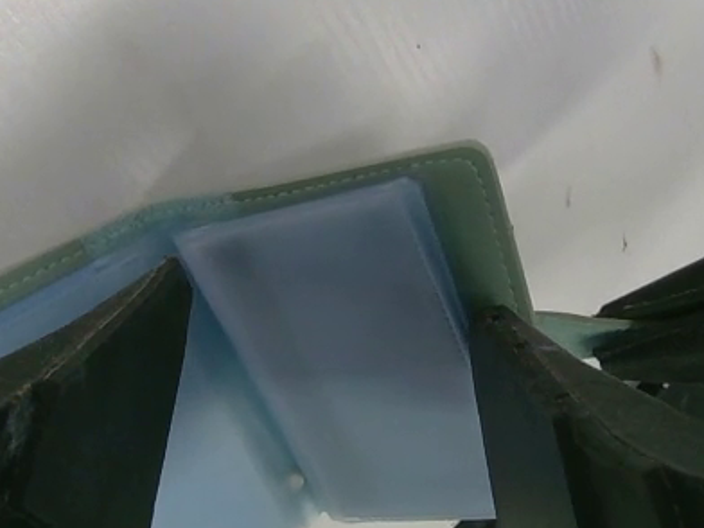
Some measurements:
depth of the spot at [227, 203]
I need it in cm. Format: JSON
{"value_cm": 17.4}
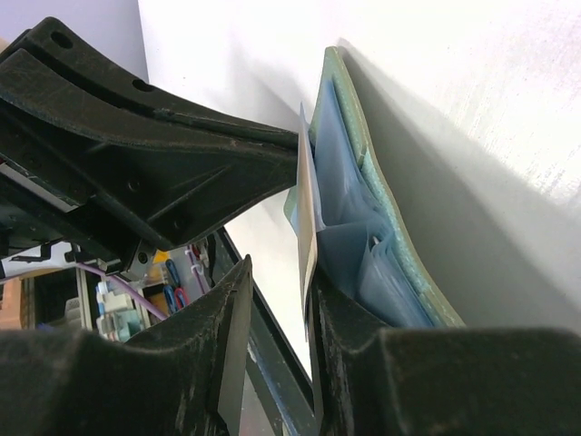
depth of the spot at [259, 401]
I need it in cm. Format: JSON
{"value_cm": 39.3}
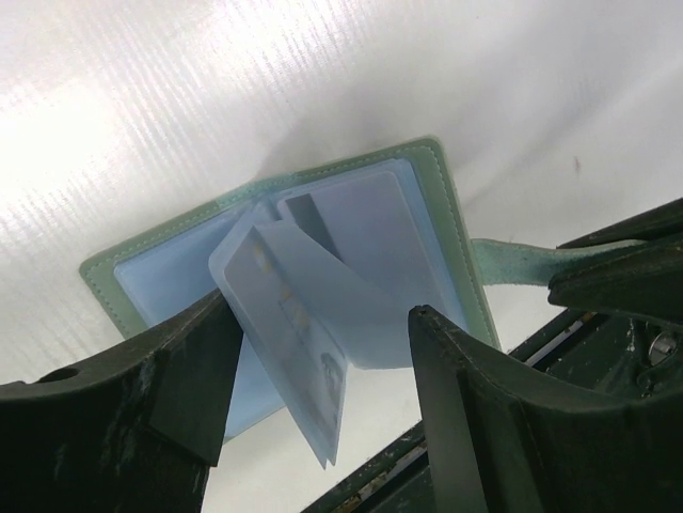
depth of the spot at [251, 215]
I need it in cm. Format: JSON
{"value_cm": 16.3}
